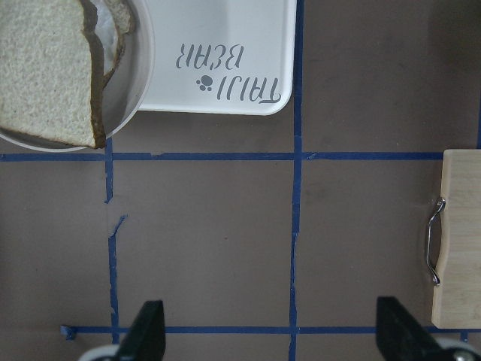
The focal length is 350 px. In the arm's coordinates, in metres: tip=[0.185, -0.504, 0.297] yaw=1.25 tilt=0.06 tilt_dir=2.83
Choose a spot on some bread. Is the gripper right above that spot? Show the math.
Bread: pixel (50, 47)
Where the gripper would land: (252, 212)
Offset right in the picture ~ -0.164 m
Offset up in the picture ~ 0.163 m
Picture right, in the arm's axes = (cos(yaw), sin(yaw)) = (cos(1.25), sin(1.25)) = (0.315, 0.949)
Picture up, in the arm's axes = (-sin(yaw), cos(yaw)) = (-0.949, 0.315)
Move = offset right * picture right + offset up * picture up = -0.164 * (0.315, 0.949) + 0.163 * (-0.949, 0.315) = (-0.206, -0.104) m
New position = tip + move = (0.185, -0.504) + (-0.206, -0.104) = (-0.021, -0.608) m
Length of the move = sqrt((-0.206)**2 + (-0.104)**2) = 0.231 m
Lined up (within 0.02 m)? 0.231 >= 0.02, so no
